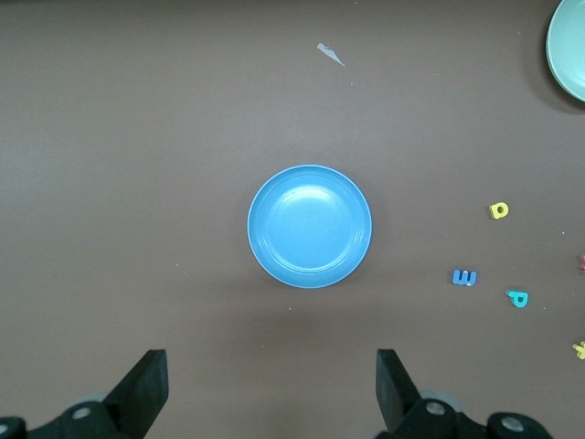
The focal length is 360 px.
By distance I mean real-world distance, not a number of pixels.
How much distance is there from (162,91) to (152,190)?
164 millimetres

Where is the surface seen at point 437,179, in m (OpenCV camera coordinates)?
(0.231, -0.071, 0.574)

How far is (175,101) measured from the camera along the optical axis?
0.582 m

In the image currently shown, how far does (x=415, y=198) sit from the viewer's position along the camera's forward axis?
578mm

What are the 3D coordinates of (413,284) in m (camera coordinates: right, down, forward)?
(0.197, 0.102, 0.589)

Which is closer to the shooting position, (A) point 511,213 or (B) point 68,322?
(A) point 511,213

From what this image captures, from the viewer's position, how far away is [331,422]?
614mm

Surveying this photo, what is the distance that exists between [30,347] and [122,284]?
207 mm

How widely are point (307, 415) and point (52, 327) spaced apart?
47.7 centimetres

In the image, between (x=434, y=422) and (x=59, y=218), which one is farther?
(x=59, y=218)

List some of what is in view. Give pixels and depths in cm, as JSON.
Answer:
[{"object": "blue plate", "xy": [309, 226], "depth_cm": 58.3}]

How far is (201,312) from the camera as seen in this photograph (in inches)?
23.96

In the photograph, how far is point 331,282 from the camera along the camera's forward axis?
57.0 centimetres

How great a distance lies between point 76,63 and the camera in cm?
58.5

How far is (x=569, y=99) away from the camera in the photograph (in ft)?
1.823

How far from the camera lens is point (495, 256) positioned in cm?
57.9

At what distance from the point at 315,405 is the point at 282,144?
0.450 metres
